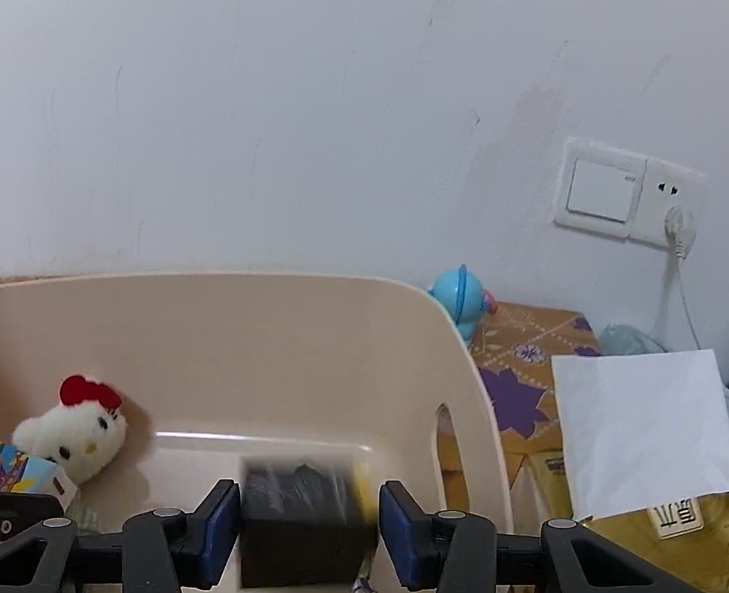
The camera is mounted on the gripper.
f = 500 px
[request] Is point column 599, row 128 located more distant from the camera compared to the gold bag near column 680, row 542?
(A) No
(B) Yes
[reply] (B)
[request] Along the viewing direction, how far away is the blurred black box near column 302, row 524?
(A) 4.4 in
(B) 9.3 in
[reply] (A)
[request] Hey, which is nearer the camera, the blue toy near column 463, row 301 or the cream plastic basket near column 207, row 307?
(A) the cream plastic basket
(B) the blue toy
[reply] (A)
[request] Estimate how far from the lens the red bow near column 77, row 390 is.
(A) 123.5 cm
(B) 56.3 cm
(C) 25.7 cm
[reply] (C)
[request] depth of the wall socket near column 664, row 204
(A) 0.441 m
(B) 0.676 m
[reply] (A)
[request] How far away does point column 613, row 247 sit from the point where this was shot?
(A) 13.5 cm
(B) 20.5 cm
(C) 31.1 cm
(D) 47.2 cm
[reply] (D)
